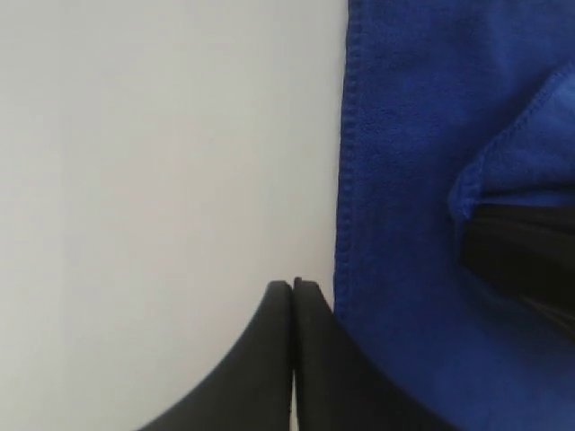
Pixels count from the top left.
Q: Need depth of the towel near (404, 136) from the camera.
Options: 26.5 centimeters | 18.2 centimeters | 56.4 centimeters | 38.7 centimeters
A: 18.2 centimeters
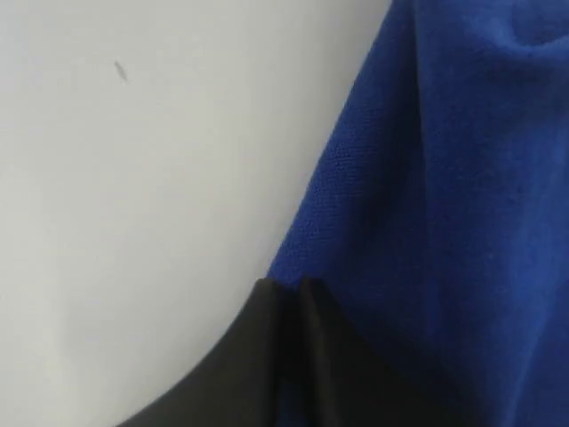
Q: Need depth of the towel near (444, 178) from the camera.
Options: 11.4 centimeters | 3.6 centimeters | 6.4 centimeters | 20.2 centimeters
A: 11.4 centimeters
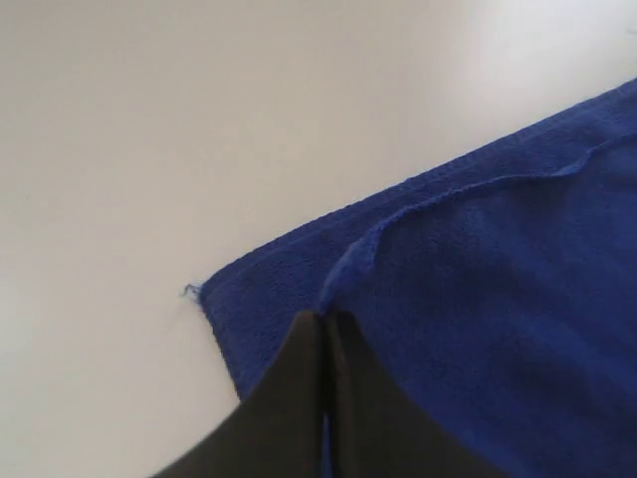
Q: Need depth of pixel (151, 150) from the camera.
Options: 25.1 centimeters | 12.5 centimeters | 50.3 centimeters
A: 25.1 centimeters
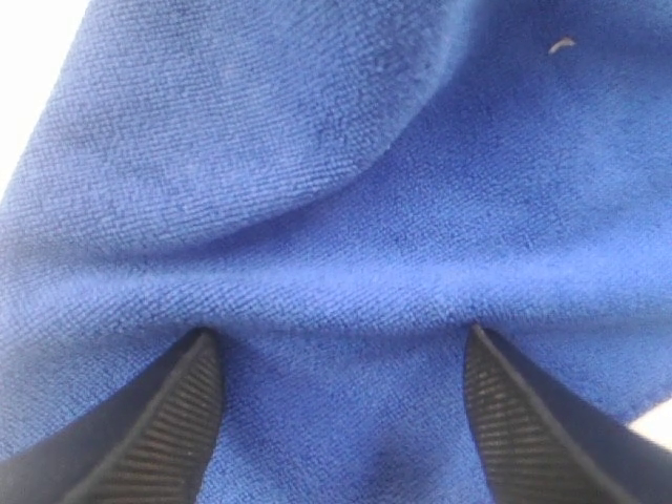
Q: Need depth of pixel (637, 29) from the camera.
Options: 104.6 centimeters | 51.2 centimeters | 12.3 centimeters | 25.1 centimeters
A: 12.3 centimeters
